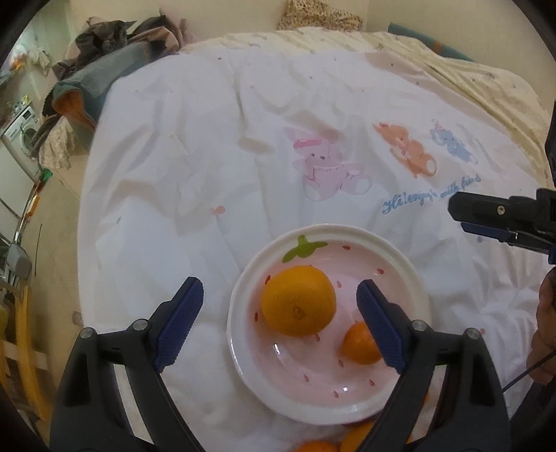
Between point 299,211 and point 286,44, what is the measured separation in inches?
31.77

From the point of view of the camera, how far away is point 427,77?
0.47 metres

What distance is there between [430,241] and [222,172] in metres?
0.28

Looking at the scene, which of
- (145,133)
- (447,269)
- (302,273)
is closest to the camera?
(302,273)

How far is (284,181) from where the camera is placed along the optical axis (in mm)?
267

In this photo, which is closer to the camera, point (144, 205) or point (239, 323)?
point (239, 323)

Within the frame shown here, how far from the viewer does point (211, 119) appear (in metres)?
0.33

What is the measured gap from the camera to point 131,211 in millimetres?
224

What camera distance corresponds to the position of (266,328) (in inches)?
7.14

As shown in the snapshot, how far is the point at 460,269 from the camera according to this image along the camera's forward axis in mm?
195

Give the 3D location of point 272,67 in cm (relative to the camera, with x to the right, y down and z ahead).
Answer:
(-1.6, -41.4, 46.3)

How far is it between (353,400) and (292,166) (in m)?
0.28

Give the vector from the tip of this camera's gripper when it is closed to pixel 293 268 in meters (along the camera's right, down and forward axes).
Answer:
(0.012, 0.002, 0.041)

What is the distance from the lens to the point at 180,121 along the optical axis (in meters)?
0.32

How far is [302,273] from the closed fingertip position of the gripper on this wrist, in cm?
4.1

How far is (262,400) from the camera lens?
4.98 inches

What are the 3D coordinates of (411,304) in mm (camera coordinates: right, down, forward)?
(140, 86, 183)

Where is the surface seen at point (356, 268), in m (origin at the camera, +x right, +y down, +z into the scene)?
(0.084, 0.049, 0.219)

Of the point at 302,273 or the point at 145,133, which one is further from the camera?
the point at 145,133

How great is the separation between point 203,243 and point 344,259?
0.15 m

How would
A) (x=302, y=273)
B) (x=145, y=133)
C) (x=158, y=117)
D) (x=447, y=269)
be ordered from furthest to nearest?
(x=158, y=117) → (x=145, y=133) → (x=447, y=269) → (x=302, y=273)

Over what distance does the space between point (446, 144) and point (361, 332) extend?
1.331 ft

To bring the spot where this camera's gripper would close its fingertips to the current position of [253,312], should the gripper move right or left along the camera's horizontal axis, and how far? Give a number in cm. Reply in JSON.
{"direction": "left", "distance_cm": 2.3}

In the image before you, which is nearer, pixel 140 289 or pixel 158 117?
pixel 140 289

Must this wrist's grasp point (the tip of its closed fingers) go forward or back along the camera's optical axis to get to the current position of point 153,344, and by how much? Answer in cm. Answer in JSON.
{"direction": "back", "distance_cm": 7.2}

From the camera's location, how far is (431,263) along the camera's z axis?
207 mm

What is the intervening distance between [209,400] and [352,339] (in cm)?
13.9
